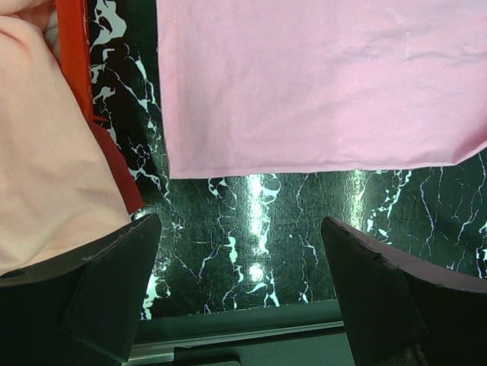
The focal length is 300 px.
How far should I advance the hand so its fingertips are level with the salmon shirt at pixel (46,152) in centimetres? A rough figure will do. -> 6 centimeters.
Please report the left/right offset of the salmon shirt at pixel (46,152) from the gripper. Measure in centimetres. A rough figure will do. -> Left 13 centimeters.
